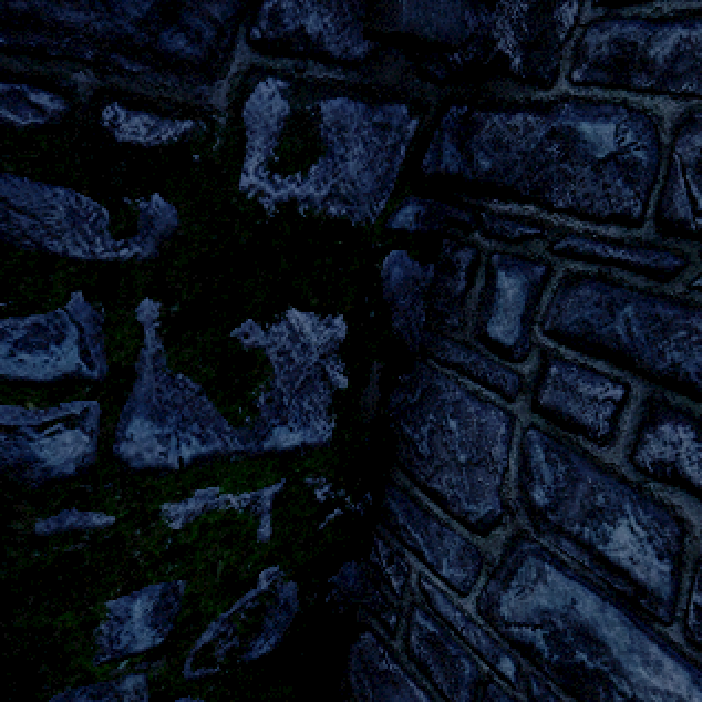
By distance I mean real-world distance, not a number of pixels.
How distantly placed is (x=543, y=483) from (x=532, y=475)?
52 millimetres

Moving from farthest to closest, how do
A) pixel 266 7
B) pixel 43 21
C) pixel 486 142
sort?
pixel 486 142 > pixel 266 7 > pixel 43 21

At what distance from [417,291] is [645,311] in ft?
3.18

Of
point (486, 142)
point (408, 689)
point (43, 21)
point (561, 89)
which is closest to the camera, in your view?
point (43, 21)

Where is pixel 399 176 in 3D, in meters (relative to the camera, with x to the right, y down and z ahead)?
(0.19, -0.74, 2.94)

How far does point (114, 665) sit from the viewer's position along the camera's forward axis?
3.00 meters

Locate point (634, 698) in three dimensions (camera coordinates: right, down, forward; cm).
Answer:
(89, 110, 273)

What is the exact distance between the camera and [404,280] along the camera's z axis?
125 inches

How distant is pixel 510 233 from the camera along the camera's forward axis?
2.96 meters

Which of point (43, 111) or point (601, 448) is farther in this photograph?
point (601, 448)

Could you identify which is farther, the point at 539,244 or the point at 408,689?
the point at 408,689

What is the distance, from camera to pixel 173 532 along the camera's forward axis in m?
2.93

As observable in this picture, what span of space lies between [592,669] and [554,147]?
186cm

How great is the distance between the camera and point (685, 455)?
8.27 feet

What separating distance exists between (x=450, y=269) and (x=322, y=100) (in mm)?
998

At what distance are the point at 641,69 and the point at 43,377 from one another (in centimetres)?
229

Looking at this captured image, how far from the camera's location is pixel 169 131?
7.40 ft

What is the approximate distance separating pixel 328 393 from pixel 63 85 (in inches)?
67.3

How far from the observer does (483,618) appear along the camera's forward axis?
3203 mm

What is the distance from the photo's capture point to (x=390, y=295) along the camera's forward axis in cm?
317

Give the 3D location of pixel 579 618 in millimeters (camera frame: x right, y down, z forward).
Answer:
(768, 912, 2864)

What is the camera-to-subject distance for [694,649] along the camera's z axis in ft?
8.41

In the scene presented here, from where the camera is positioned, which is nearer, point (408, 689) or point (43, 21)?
point (43, 21)
